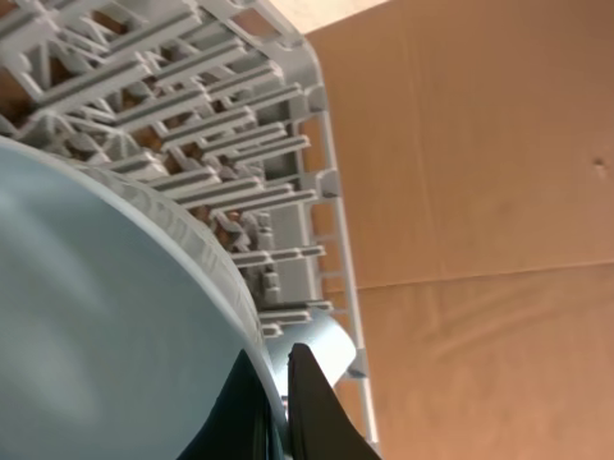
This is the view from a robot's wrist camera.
camera depth of pixel (399, 433)	24 inches
camera depth of pixel (343, 233)	18 inches
camera depth of pixel (429, 284)	23 inches
camera depth of pixel (99, 150)	10 inches
